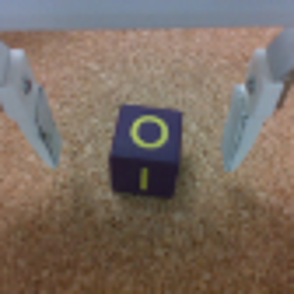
width of the purple block in scene = 3.2 centimetres.
